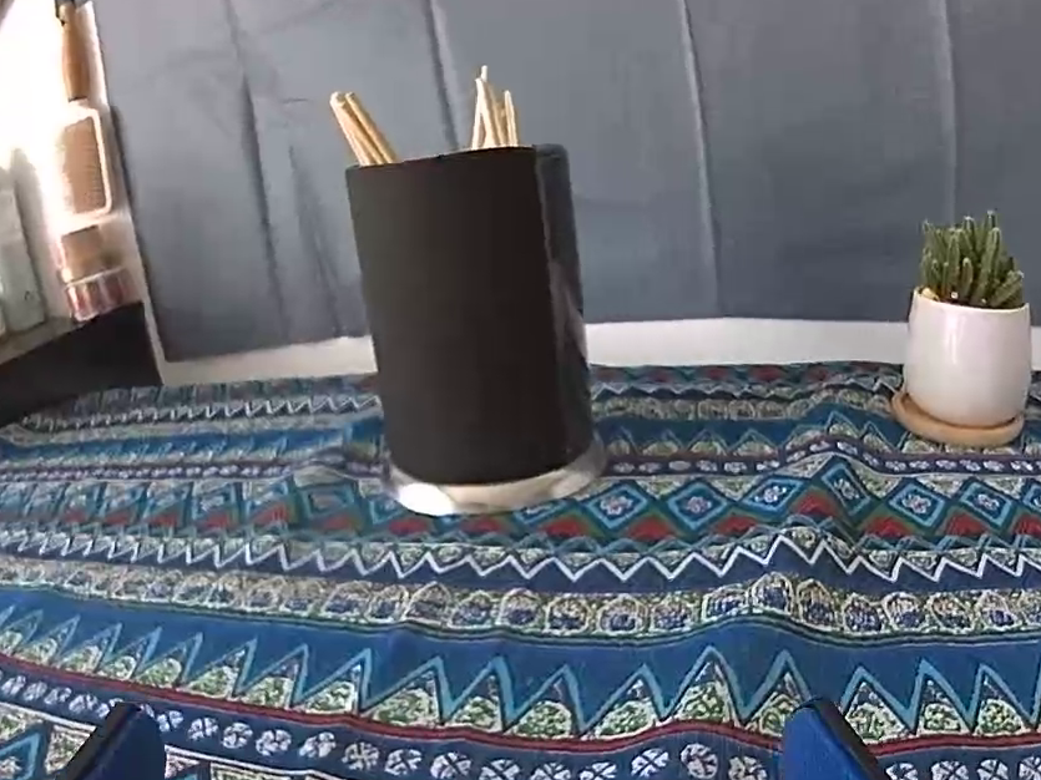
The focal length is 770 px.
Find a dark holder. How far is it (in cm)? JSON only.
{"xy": [466, 241], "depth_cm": 31.2}
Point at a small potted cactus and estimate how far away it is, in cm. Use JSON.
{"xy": [973, 319], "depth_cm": 32.2}
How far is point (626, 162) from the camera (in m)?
0.554
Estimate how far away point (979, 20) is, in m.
0.398
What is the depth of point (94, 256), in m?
0.729
